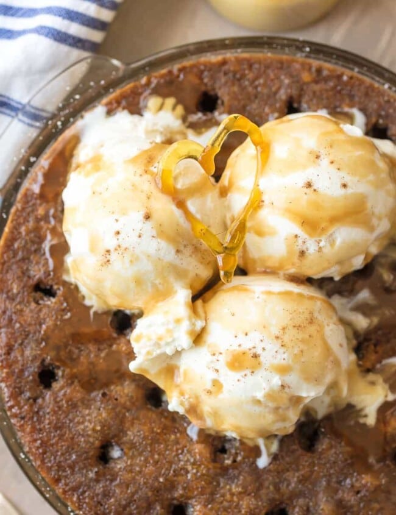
### Distance from the scoop of ice cream at pixel (256, 358) to the hardened caramel heart at pixel (209, 168)? Report lengths in inches.
3.1 in.

### Along the viewing direction, how far away is the scoop of ice cream at pixel (256, 358)? Report lengths in inches.
16.9 in.

### Camera-to-hardened caramel heart range? Report lengths in inches.
17.0 in.

### How far is the surface at (357, 80) located from the surface at (281, 341)? Report lengths in inches.
5.2 in.

